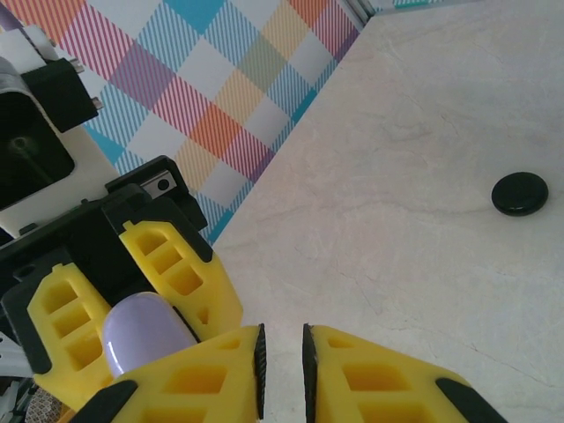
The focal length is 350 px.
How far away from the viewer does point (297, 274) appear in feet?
1.79

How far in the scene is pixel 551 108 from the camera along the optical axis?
1.275ft

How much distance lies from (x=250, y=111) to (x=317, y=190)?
0.28 metres

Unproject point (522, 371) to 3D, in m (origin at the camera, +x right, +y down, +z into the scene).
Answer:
(0.214, 0.139, 0.300)

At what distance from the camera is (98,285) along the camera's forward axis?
0.472ft

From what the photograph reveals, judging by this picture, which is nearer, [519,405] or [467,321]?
[519,405]

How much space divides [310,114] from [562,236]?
0.51 m

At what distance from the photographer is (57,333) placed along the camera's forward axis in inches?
4.44

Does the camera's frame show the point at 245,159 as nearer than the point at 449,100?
No

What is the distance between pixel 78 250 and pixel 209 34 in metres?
0.64

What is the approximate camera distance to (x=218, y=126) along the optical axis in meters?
0.74

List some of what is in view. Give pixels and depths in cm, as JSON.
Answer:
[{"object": "black round puck", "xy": [520, 194], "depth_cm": 35.3}, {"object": "pale marble-look table", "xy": [423, 132], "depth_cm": 50.2}]

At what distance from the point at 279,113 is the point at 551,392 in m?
0.68

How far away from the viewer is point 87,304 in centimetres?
11.7

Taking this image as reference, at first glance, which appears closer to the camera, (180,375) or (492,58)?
(180,375)

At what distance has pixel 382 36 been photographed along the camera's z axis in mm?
686

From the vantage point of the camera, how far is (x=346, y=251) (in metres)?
0.50

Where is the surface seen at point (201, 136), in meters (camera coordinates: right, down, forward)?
(-0.161, -0.161, 0.729)
